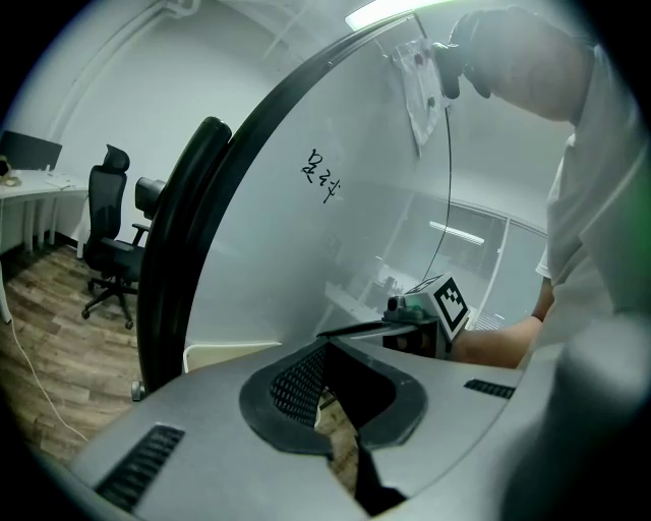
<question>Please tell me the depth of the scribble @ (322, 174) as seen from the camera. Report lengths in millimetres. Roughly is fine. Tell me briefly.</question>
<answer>Roughly 130 mm from the viewpoint.</answer>
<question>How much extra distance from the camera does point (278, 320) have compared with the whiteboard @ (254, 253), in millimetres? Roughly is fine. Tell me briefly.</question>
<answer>Close to 49 mm.</answer>
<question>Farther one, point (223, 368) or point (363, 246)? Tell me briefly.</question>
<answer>Farther: point (363, 246)</answer>
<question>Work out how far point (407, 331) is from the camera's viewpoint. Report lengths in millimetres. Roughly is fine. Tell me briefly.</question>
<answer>Maybe 141 mm.</answer>
